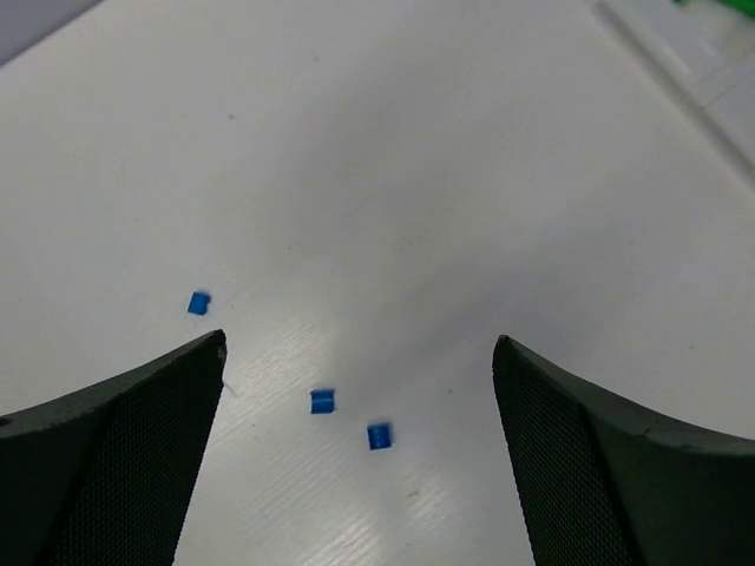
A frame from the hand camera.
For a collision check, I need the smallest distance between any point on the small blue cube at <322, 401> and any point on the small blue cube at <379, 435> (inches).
1.1 inches.

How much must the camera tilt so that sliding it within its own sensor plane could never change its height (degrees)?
7 deg.

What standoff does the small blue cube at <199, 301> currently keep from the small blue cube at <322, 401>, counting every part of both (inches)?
3.8 inches.

